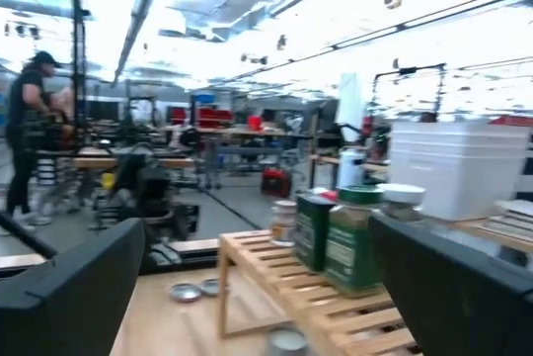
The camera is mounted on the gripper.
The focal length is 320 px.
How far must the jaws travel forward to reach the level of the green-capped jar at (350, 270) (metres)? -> Around 0.167 meters
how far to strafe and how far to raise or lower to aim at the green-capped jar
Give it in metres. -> Right 0.113 meters, then down 0.140 meters
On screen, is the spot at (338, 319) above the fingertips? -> No
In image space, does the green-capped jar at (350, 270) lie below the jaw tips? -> Yes
